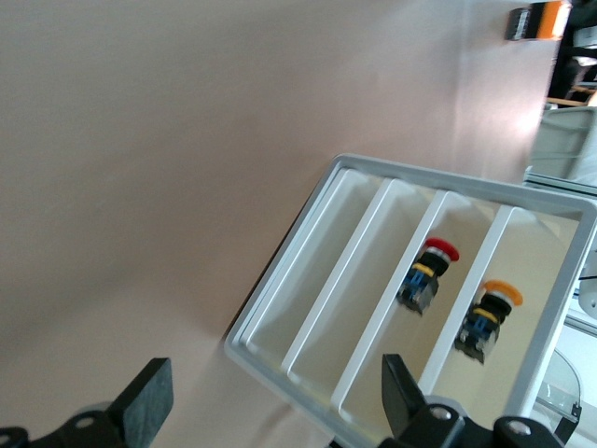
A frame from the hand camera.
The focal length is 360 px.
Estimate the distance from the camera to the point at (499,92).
The point at (499,92) sits about 0.90 meters away.
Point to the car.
No car in view, so I can't say.
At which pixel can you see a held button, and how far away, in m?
I can't answer that: there isn't a held button in the photo.
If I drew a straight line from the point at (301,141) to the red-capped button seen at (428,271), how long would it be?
My estimate is 0.20 meters.
